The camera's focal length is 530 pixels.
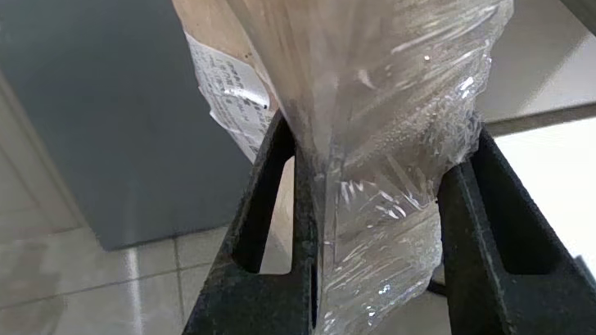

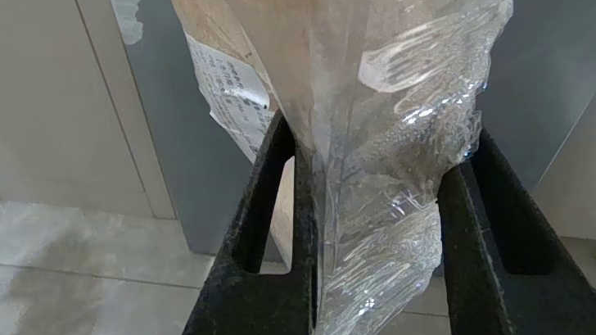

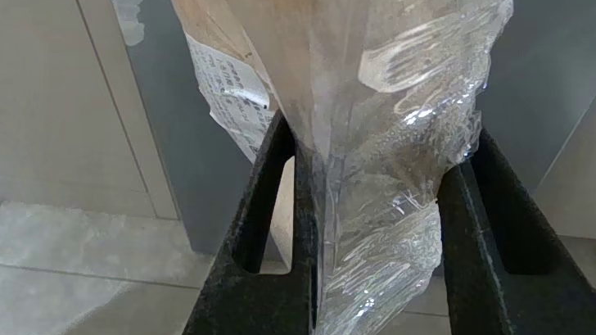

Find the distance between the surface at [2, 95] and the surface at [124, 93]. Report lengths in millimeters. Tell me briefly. approx 216 mm
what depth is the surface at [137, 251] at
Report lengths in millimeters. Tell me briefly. I'd say 1136 mm.
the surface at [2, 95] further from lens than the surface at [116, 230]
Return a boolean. False
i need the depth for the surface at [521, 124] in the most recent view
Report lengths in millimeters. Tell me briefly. Roughly 696 mm from the viewpoint.
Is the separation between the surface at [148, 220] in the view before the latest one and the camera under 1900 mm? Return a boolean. True
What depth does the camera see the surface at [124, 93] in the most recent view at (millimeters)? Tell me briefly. 867 mm.
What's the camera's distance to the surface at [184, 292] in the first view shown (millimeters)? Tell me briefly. Roughly 1080 mm.
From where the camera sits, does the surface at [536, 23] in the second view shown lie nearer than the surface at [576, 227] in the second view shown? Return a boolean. True
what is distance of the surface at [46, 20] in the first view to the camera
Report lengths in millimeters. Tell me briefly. Its depth is about 670 mm.
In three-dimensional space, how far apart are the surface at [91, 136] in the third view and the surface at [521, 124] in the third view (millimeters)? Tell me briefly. Roughly 721 mm in a straight line.
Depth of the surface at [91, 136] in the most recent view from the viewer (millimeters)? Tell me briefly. Estimated at 972 mm.
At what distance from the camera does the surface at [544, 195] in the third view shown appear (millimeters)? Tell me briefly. Close to 929 mm.
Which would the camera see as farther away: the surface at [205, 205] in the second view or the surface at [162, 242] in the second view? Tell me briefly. The surface at [162, 242] in the second view is further.
